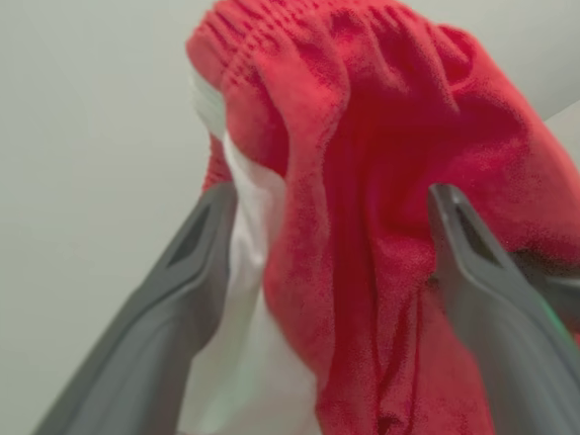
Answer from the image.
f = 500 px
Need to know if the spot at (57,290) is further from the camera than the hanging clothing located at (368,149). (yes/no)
yes
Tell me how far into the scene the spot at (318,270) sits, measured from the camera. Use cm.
10.8 centimetres
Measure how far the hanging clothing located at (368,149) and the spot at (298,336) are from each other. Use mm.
45 millimetres
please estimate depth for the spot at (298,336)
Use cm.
11.4 centimetres
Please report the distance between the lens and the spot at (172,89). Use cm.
60.9 centimetres
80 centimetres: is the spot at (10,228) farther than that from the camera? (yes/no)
no
